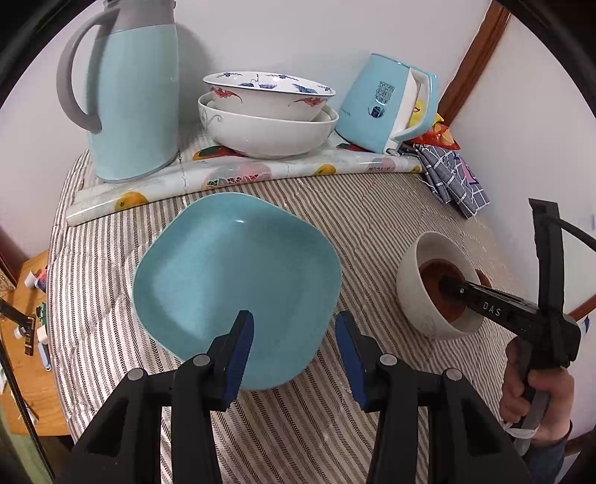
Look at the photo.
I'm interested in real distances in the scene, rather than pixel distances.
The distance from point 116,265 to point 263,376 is 16.6 centimeters.
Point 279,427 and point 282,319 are 8.9 centimeters apart.
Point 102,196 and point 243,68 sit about 29.3 centimeters from each other.
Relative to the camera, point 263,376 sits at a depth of 13.4 centimeters.
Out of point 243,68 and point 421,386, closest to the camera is point 421,386.
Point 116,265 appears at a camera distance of 16.7 centimeters.
